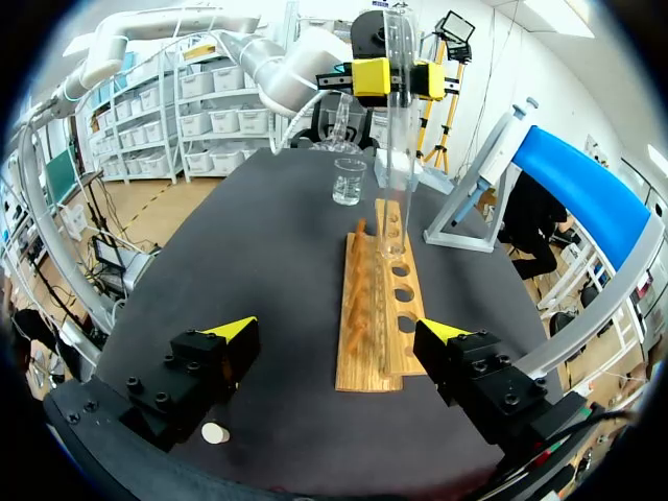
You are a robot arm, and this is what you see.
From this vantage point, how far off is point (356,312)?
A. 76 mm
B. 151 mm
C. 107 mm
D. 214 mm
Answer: D.
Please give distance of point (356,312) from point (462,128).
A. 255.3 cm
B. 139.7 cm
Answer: A.
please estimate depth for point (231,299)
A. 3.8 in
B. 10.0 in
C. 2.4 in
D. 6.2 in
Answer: B.
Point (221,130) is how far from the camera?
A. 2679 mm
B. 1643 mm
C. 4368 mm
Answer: B.
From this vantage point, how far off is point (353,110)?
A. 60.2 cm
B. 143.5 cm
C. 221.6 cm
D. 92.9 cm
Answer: B.
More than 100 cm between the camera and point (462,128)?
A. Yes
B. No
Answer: A.
